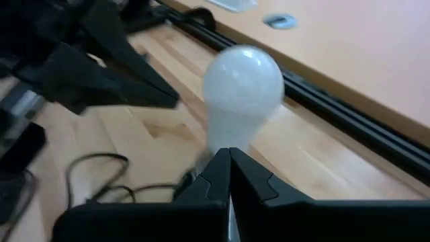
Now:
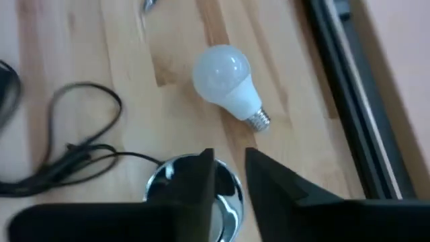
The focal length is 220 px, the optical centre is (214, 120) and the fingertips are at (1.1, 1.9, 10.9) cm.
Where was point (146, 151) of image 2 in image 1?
[156, 183]
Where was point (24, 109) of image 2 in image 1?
[39, 196]
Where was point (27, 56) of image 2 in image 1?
[41, 160]
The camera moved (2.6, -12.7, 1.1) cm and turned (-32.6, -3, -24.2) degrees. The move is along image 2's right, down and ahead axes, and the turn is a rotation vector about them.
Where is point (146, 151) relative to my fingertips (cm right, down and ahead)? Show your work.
Match in image 1: (156, 183)
Lens distortion: small
Without the rotation = (156, 183) rotated by (32.6, 3, 24.2) degrees = (173, 30)
Parallax in y = 30 - 151 = -121 px
Pixels from centre = 30 - 120 = -90 px
Depth = (focal length * move down - pixels from centre * move ahead) / parallax = (220 * (-12.7) - (-90) * 1.1) / (-121) = (-2794 - (-99)) / (-121) = -2695 / (-121) = 22.3 cm
Right of the camera = (x - centre x) * depth / focal length = (146 - 214) * 22.3 / 220 = -6.9 cm
Down from the camera = (y - centre y) * depth / focal length = (151 - 120) * 22.3 / 220 = 3.1 cm
From the fingertips = (right, down, depth) - fingertips = (-6.9, 3.1, 22.3) - (1.1, 1.9, 10.9) = (-8.0, 1.2, 11.4) cm
Between the fingers? no
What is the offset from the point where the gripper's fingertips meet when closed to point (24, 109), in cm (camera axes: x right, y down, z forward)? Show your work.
Match in image 1: (39, 196)
Lens distortion: small
Without the rotation = (39, 196) rotated by (32.6, 3, 24.2) degrees = (58, -9)
Parallax in y = -9 - 109 = -118 px
Pixels from centre = -9 - 120 = -129 px
Depth = (focal length * move down - pixels from centre * move ahead) / parallax = (220 * (-12.7) - (-129) * 1.1) / (-118) = (-2794 - (-141.9)) / (-118) = -2652.1 / (-118) = 22.5 cm
Right of the camera ≈ -19.7 cm
Down from the camera ≈ -1.1 cm
From the fingertips = (right, down, depth) - fingertips = (-19.7, -1.1, 22.5) - (1.1, 1.9, 10.9) = (-20.8, -3.0, 11.6) cm
Between the fingers? no
